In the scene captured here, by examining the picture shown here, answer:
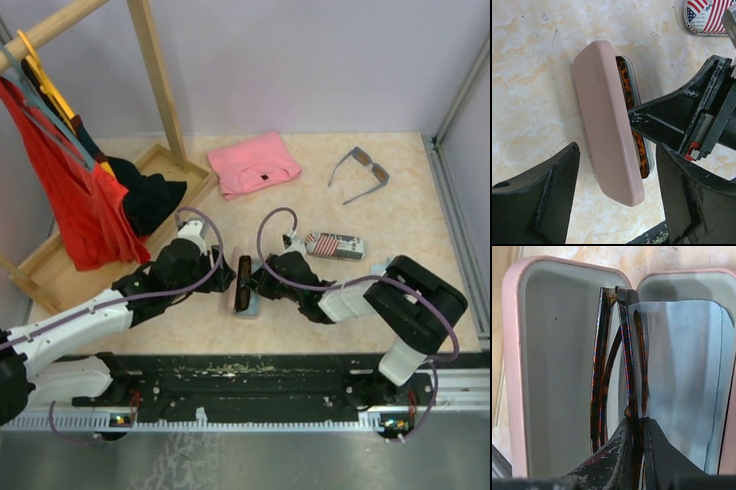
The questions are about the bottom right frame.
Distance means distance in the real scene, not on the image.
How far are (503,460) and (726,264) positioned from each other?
0.48 m

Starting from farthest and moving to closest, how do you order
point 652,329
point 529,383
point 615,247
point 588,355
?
point 615,247 > point 652,329 > point 588,355 > point 529,383

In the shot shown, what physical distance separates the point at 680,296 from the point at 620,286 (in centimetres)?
3.5

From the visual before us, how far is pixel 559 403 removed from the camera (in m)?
0.14

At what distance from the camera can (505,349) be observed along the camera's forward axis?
12.4 centimetres

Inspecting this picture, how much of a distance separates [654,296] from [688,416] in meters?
0.07

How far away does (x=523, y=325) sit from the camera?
116 millimetres

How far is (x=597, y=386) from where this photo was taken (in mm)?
139

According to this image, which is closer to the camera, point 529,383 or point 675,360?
point 529,383

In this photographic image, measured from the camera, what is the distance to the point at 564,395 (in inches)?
5.61

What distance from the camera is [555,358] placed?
0.13 meters

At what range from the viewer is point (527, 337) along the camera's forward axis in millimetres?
118

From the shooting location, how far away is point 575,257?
238mm

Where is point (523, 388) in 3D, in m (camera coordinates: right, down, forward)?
(-0.036, 0.008, 0.121)

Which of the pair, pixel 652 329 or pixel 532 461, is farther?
pixel 652 329

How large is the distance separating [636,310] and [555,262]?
0.04 meters

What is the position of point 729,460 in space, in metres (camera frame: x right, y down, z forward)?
(0.058, 0.046, 0.136)

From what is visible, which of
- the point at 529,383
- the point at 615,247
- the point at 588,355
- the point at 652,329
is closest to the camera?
the point at 529,383

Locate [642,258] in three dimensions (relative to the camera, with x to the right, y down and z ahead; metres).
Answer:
(0.018, -0.065, 0.175)

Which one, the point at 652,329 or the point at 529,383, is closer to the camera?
the point at 529,383

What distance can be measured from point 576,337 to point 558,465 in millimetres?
66

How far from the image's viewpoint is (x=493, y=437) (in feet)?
1.75
